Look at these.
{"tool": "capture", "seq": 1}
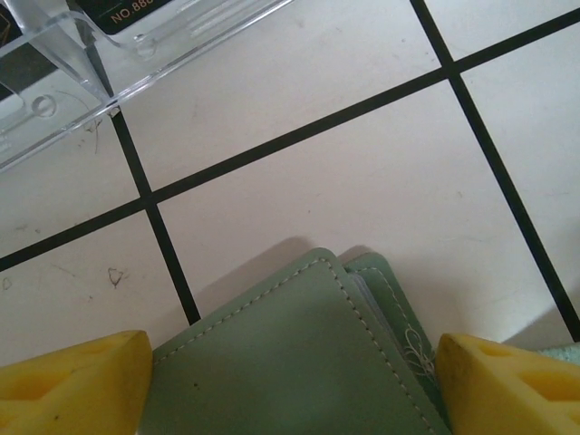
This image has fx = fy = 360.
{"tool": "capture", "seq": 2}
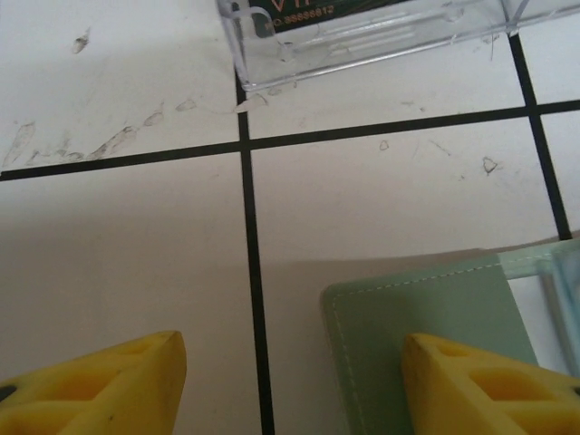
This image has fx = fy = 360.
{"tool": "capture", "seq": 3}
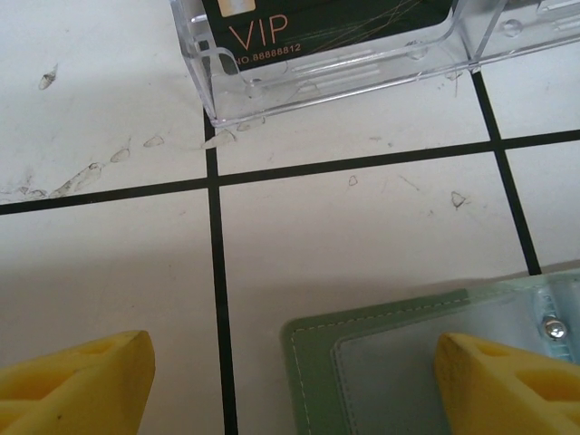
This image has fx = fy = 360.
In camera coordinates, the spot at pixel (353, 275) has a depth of 11 centimetres.
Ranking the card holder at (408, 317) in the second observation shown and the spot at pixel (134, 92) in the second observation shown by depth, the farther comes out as the spot at pixel (134, 92) in the second observation shown.
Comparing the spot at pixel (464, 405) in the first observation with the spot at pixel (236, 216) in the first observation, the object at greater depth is the spot at pixel (236, 216) in the first observation.
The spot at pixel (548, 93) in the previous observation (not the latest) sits 12 centimetres from the camera.
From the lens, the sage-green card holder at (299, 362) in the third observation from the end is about 9 centimetres away.
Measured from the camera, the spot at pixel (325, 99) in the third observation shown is 13 centimetres away.
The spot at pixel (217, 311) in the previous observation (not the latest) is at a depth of 12 centimetres.
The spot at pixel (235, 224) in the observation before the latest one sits 12 centimetres from the camera.
